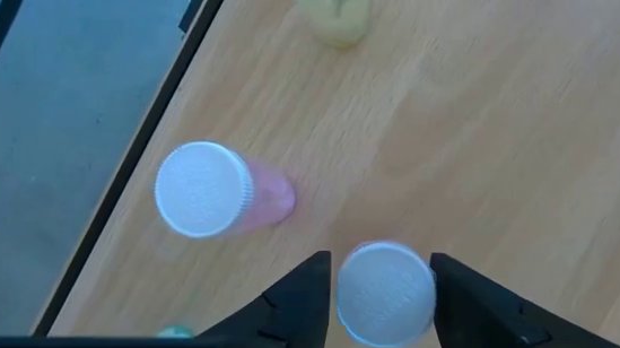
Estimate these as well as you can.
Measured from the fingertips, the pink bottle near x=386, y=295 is 2.0 cm away.
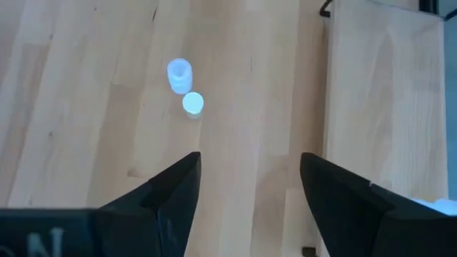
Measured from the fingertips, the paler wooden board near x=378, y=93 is 33.5 cm away.
